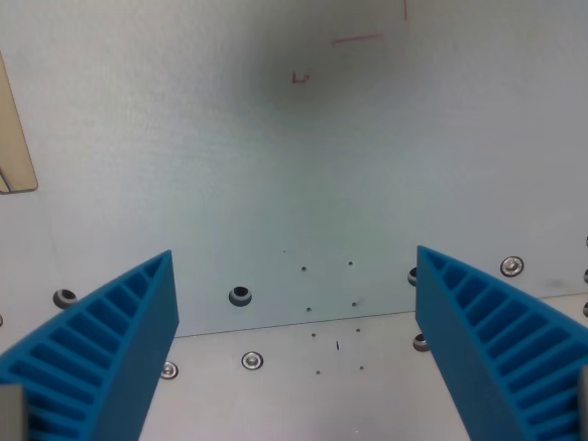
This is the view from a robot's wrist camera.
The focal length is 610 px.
Say the depth of the pale grey metal plate at (x=265, y=152). Use mm. 437 mm
Range to point (x=73, y=213) in mm? 453 mm
Range to point (x=467, y=134) in mm? 436 mm
Distance of point (x=4, y=304) from the lens in mm? 483 mm
